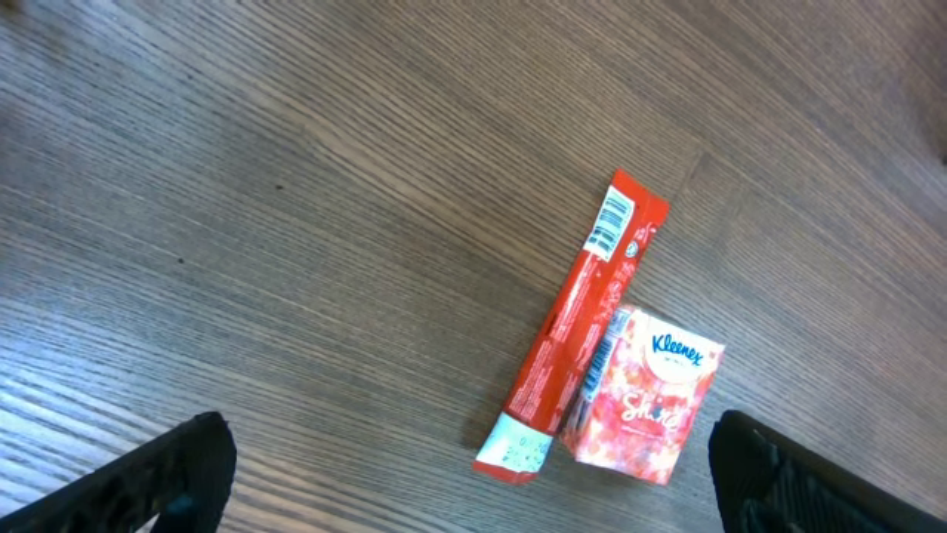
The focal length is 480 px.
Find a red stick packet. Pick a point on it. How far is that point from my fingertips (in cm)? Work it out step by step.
Where the fingertips would meet: pixel (471, 437), depth ~ 9.5 cm
Red stick packet: pixel (580, 329), depth ~ 22.3 cm
Ahead = object depth - fingertip depth = 22.3 - 9.5 = 12.8 cm
Right of the fingertips ~ 5.0 cm
Down from the fingertips ~ -0.5 cm
Distance = sqrt(ahead**2 + right**2 + down**2) = sqrt(12.8**2 + 5.0**2 + (-0.5)**2) = 13.8 cm
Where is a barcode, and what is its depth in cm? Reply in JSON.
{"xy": [607, 228], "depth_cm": 22.3}
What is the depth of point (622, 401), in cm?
21.5
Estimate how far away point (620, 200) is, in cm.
22.7
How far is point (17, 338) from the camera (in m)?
0.17
